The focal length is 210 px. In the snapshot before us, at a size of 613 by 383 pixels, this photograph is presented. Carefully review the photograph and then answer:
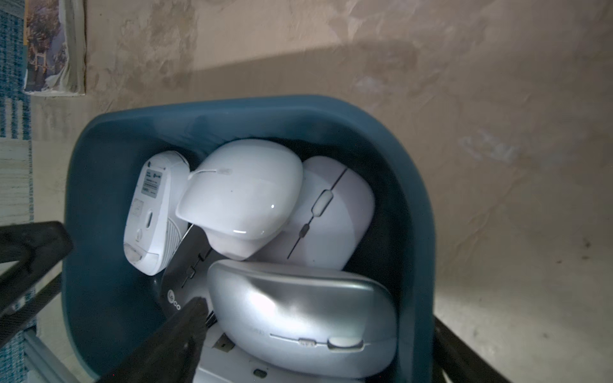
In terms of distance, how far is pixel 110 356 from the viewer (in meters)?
0.173

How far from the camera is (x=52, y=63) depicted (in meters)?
0.302

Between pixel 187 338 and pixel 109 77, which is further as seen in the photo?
pixel 109 77

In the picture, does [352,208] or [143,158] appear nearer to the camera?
[352,208]

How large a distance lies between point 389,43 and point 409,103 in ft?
0.119

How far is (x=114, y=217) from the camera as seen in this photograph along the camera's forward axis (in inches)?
7.38

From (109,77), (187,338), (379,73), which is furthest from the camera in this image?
(109,77)

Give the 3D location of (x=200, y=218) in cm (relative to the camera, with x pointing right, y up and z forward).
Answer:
(-6.3, -1.7, 13.1)

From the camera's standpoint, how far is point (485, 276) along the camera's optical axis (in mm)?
114

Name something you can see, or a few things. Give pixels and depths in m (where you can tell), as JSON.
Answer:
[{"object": "silver mouse", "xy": [305, 315], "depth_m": 0.096}, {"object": "box wall", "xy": [417, 265]}]

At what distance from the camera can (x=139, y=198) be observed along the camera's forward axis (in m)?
0.185

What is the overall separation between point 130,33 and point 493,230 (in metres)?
0.373

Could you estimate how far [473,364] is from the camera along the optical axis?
0.061 meters

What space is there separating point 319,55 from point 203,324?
0.528 feet

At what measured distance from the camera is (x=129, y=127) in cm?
15.5

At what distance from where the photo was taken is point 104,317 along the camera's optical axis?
7.19 inches

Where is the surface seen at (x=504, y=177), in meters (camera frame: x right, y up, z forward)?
(0.103, 0.006, 0.109)

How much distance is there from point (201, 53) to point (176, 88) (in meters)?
0.044
